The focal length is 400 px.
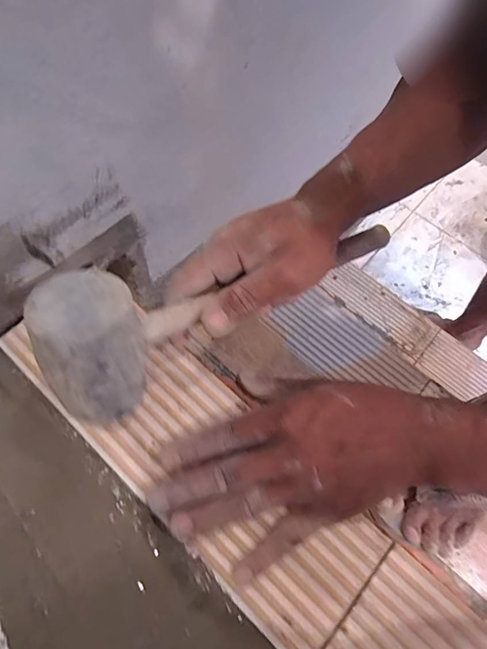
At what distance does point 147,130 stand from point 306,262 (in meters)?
0.16

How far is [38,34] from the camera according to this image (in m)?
0.20

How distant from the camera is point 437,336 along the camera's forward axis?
84.2 cm

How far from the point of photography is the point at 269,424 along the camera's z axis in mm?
262

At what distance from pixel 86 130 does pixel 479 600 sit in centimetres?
58.0

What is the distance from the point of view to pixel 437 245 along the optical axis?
46.93 inches

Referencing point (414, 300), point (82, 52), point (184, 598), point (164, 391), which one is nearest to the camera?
point (82, 52)

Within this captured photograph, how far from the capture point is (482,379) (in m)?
0.79

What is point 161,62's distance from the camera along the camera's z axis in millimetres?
271

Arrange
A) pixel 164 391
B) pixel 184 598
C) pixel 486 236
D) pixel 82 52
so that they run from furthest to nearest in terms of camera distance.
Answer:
pixel 486 236
pixel 164 391
pixel 184 598
pixel 82 52

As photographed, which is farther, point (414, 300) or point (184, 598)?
point (414, 300)

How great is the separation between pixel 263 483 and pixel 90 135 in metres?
0.26

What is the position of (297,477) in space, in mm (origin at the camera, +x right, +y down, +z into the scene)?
(34, 98, 256)

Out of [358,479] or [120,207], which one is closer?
[358,479]

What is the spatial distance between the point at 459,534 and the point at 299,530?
0.30m

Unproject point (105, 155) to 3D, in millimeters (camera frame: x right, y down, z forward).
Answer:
(-99, -121, 285)

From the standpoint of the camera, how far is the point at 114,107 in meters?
0.27

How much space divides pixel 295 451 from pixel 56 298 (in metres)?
0.17

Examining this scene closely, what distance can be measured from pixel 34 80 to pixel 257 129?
0.24 m

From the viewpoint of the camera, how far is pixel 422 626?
0.25 m

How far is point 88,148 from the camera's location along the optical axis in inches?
10.63

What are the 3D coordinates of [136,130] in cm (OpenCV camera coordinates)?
(-7.9, -14.2, 29.3)
